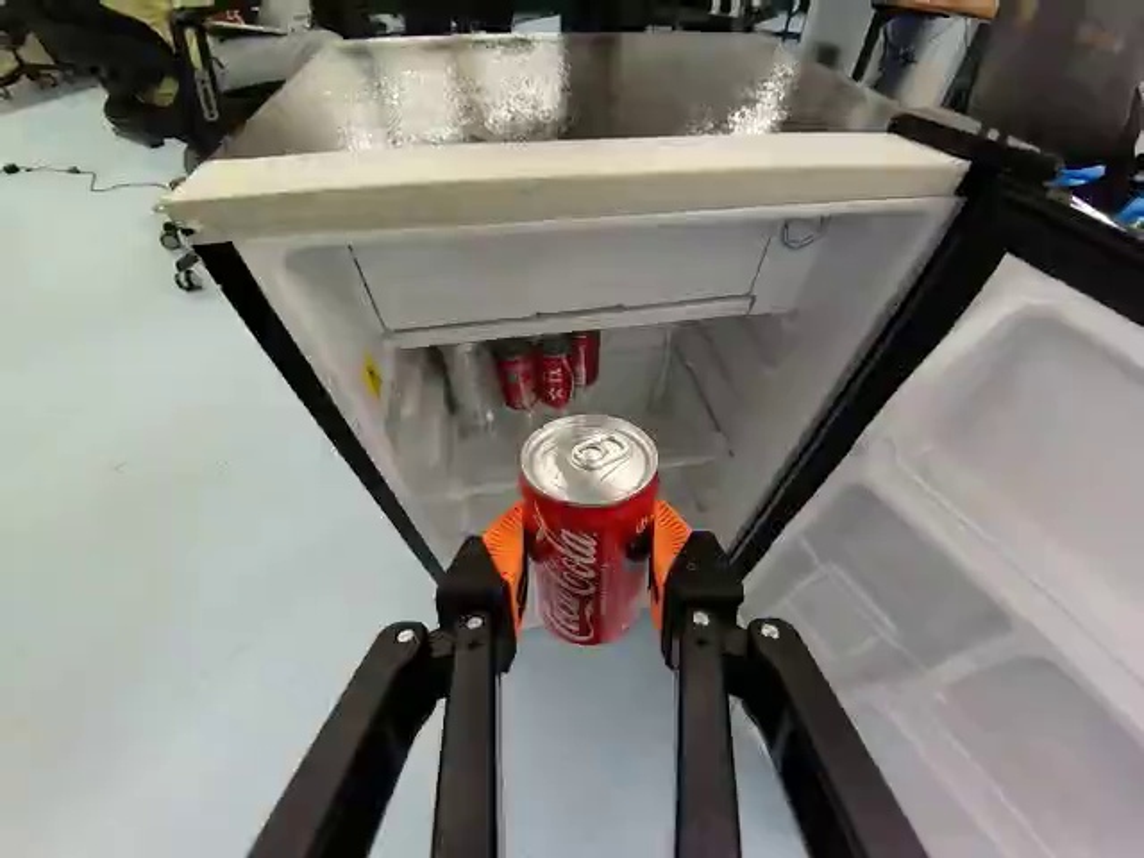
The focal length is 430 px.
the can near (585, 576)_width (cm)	4.1
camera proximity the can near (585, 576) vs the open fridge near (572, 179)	can
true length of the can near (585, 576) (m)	0.085
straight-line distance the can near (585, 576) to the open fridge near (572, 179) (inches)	7.7
